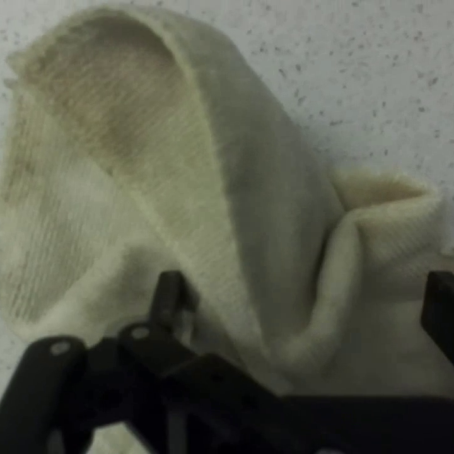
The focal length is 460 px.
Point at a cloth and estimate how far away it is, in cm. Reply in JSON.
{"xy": [197, 164], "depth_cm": 13.2}
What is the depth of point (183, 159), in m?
0.134
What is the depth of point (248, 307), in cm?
13.4
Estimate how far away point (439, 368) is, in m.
0.167
